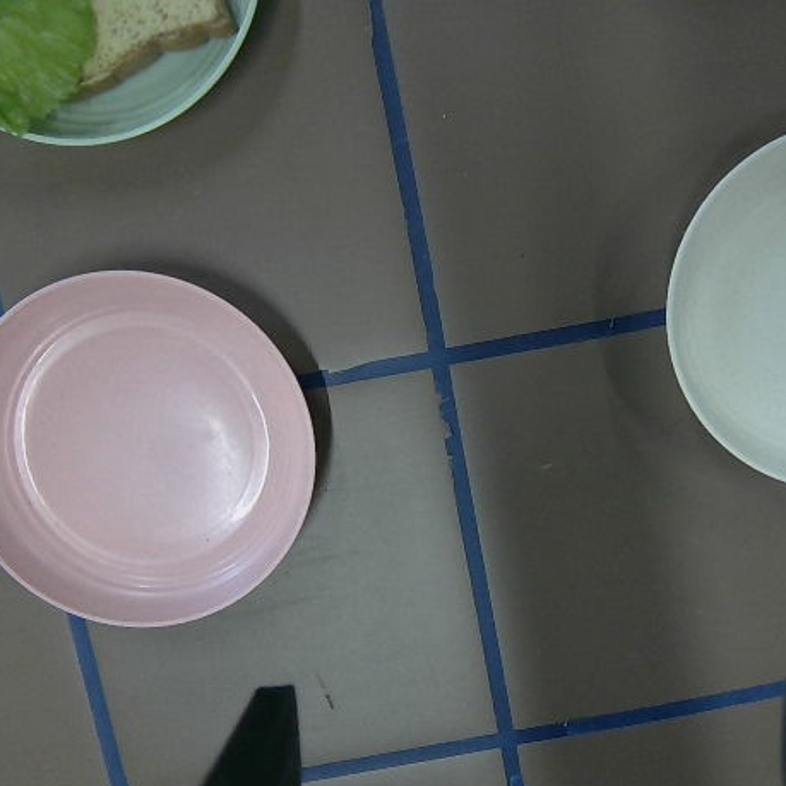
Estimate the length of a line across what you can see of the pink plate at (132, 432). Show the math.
Actual size: about 20.2 cm
Edges: (54, 604), (210, 293)
Size in pixels = sqrt((210 - 54)^2 + (604 - 293)^2) = 348 px
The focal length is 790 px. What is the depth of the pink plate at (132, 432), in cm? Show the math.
Distance = focal length * actual size / size in pixels = 790 * 20.2 / 348 = 45.9 cm
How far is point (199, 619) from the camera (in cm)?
48.2
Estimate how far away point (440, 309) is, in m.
0.459
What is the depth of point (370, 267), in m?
0.455
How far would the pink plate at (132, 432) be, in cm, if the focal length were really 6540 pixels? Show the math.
Distance = focal length * actual size / size in pixels = 6540 * 20.2 / 348 = 379.6 cm
